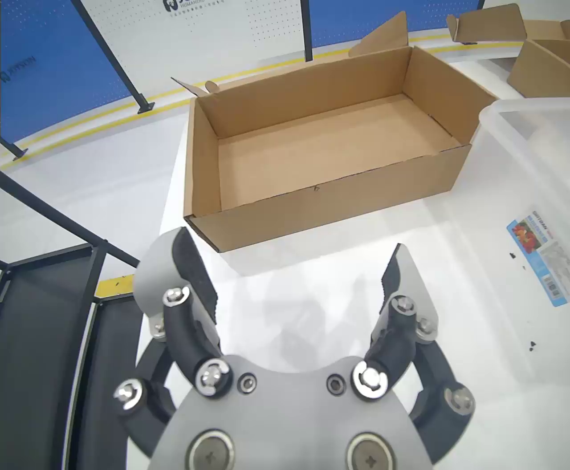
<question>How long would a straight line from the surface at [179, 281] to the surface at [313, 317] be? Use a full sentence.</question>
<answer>As the crow flies, the surface at [179, 281] to the surface at [313, 317] is 13.0 cm.</answer>
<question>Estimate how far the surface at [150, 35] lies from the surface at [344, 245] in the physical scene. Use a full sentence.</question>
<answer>Going straight from the surface at [344, 245] to the surface at [150, 35] covers 183.8 cm.</answer>
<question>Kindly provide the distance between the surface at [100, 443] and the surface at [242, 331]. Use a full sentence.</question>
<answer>The straight-line distance between the surface at [100, 443] and the surface at [242, 331] is 75.8 cm.</answer>
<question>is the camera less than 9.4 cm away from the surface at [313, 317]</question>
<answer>no</answer>
